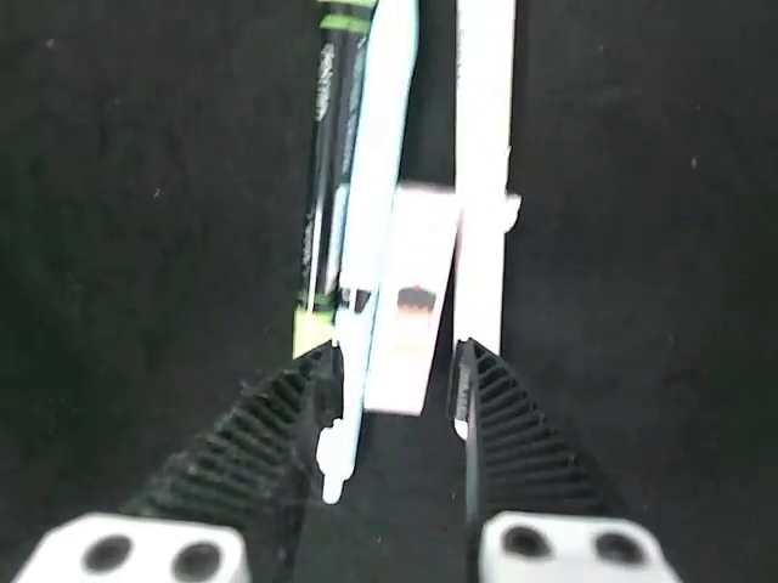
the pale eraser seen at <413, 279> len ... 0.068 meters
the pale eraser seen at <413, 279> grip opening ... 0.018 meters
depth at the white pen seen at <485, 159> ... 0.141 meters
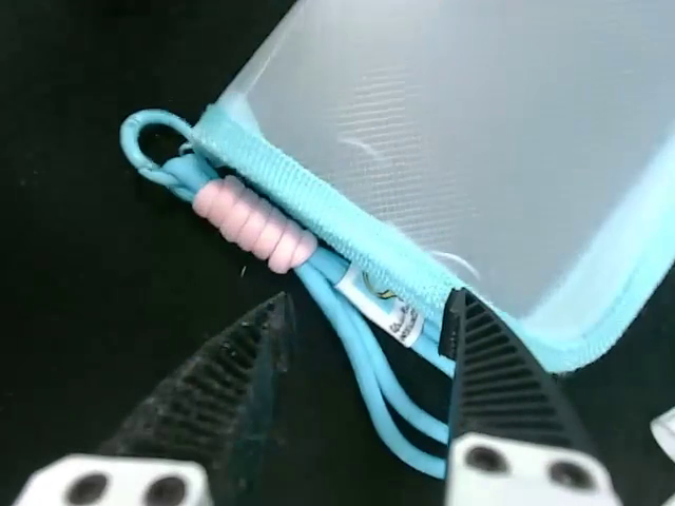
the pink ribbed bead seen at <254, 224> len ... 0.035 meters
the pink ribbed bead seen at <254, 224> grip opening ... 0.015 meters
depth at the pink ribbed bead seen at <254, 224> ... 0.135 meters
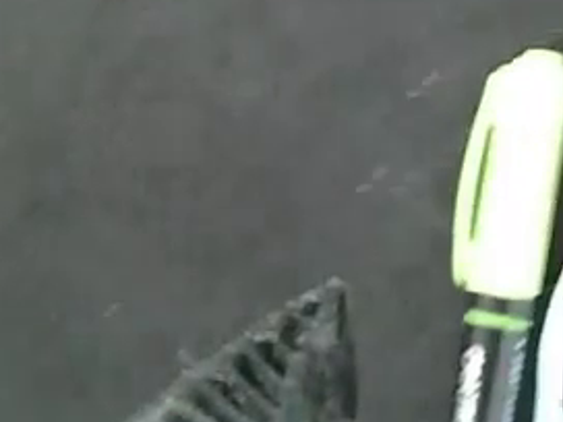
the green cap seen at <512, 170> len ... 0.044 meters
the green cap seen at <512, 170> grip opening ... 0.017 meters
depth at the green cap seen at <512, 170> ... 0.163 meters
